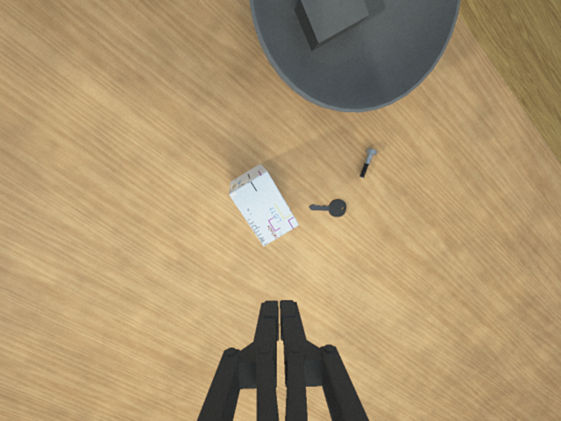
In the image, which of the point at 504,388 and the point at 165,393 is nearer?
the point at 165,393

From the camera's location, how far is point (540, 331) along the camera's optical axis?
50.0 cm

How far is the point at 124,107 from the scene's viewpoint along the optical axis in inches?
11.48

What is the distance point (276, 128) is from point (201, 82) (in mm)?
99

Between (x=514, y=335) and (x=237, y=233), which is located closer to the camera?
(x=237, y=233)

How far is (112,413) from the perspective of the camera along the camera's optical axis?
0.40 metres

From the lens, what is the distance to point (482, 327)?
1.550ft

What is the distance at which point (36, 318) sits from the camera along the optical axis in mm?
338

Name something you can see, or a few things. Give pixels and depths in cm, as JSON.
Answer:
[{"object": "bowl", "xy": [359, 53], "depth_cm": 31.1}, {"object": "block", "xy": [329, 18], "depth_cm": 27.2}, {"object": "key", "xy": [332, 208], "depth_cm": 36.0}, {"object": "box", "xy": [262, 204], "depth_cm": 26.5}, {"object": "bolt", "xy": [367, 160], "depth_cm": 34.2}]

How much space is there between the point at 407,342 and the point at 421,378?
9.5 cm

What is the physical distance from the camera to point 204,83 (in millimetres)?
298

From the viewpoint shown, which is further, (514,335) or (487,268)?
(514,335)

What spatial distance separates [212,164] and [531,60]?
1328 mm

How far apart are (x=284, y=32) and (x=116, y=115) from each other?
20.8 cm

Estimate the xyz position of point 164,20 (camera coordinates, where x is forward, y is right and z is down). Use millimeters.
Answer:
(276, -122, -200)

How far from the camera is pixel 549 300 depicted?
0.48m

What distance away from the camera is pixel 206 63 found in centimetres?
29.3

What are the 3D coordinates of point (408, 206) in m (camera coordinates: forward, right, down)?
(0.382, 0.186, -0.006)
